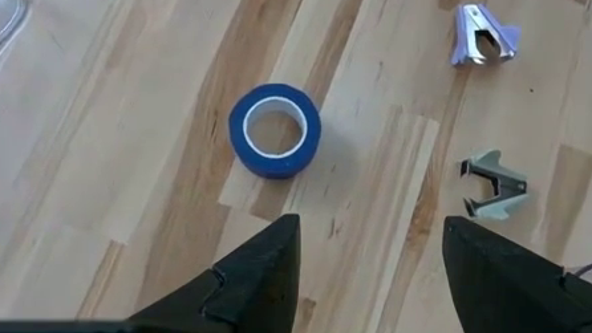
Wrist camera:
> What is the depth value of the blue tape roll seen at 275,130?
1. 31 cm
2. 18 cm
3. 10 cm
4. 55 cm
1. 31 cm
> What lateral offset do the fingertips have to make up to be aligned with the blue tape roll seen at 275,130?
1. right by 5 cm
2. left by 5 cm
2. left by 5 cm
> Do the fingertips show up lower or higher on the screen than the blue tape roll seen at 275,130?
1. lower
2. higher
1. lower
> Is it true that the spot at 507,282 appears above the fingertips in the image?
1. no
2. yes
1. no
